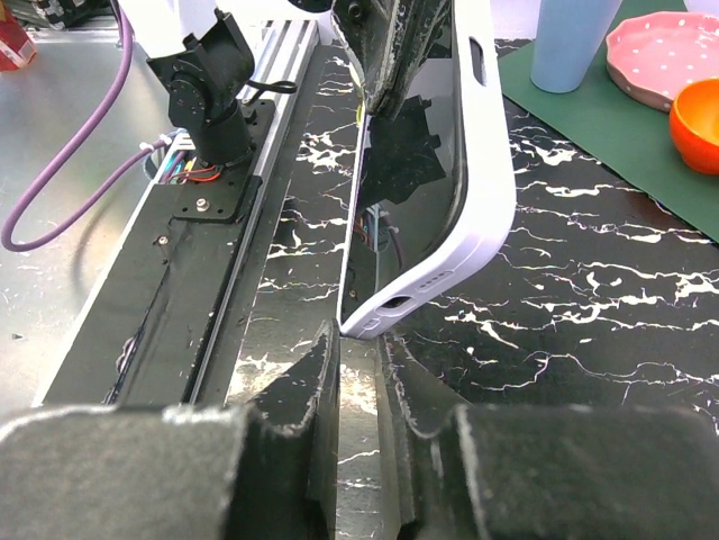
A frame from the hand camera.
Tell me whether the point at (x=394, y=146) is closer to the camera than the point at (x=158, y=395).
yes
Is the point at (x=355, y=500) or is the point at (x=322, y=344) the farther one from the camera?
point at (x=355, y=500)
Need depth of the point at (x=621, y=208) from the camera. Answer in millimeters.
434
Between the point at (x=528, y=81) and the point at (x=621, y=208), how far is it, in millimeters?
218
At what distance from the camera does the point at (x=528, y=81) appear, in millimeters?
551
please estimate depth for the point at (x=119, y=149)
Answer in millimeters.
542
Measure the straight-line distance from the point at (x=158, y=395) to the point at (x=394, y=146). Answer in millimeters.
310
